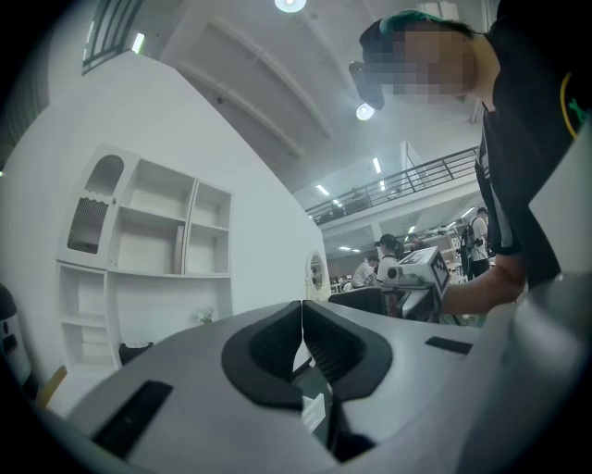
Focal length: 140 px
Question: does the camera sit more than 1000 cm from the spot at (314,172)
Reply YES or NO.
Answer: NO

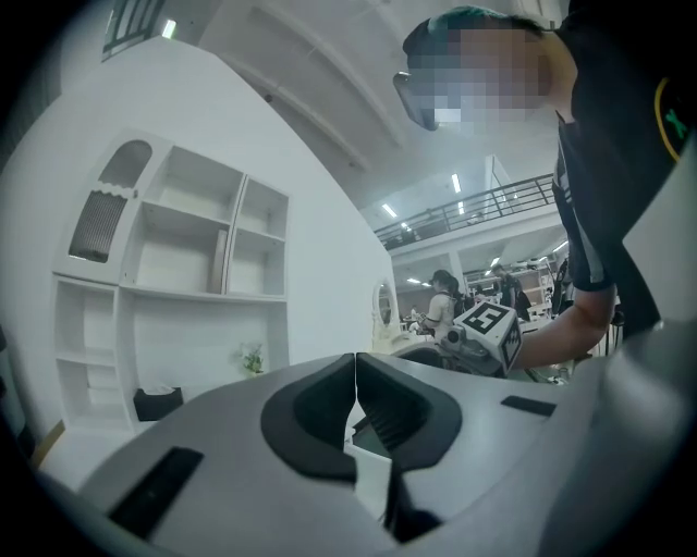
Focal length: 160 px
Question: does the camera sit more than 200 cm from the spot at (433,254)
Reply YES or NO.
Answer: YES

